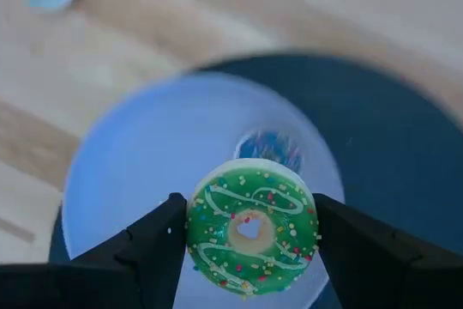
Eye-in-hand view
Q: Determine which of the small purple donut at (271, 148) and the lavender plate at (137, 163) is closer to the gripper's fingertips and name it.
A. the small purple donut B. the lavender plate
A: A.
Q: If the green donut at (251, 225) were picked up and set down at the lavender plate at (137, 163), which way would it have moved across the image: left or right?
A. left B. right
A: A.
Q: If the small purple donut at (271, 148) were pushed to the green donut at (251, 225), would it move closer to the viewer or farther from the viewer?
A. closer B. farther
A: A.
Q: Which vertical direction in the image is the lavender plate at (137, 163) from the green donut at (251, 225)? Select up or down.
A. up B. down
A: A.
